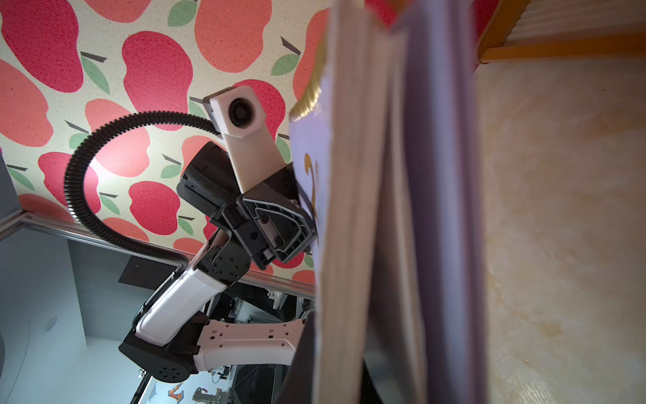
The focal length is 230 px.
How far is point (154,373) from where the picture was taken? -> 34.5 cm
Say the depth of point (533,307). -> 24.6 cm
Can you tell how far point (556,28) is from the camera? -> 31.7 cm
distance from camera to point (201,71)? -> 46.9 cm
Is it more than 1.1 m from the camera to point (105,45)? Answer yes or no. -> no
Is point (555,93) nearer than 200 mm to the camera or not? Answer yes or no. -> no
